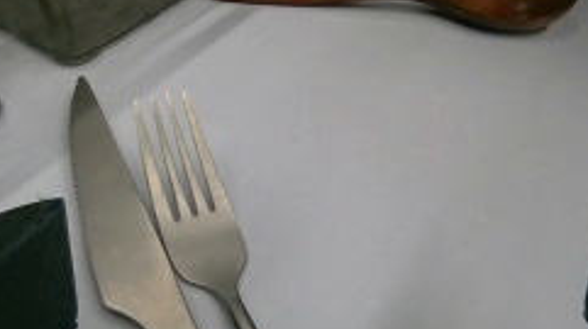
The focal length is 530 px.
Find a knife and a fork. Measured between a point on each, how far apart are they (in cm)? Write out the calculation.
Knife: at (130, 261), depth: about 15.5 cm
Fork: at (206, 249), depth: about 16.5 cm
Difference across the image: about 2.1 cm
Depth difference = 16.5 - 15.5 = 1.0 cm
Straight-line distance = sqrt(difference across the image^2 + depth difference^2) = sqrt(2.1^2 + 1.0^2) = 2.3 cm
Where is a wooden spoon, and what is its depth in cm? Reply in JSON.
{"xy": [501, 6], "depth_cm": 25.9}
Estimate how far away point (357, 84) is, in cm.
22.8
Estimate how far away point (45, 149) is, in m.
0.19
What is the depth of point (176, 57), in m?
0.23
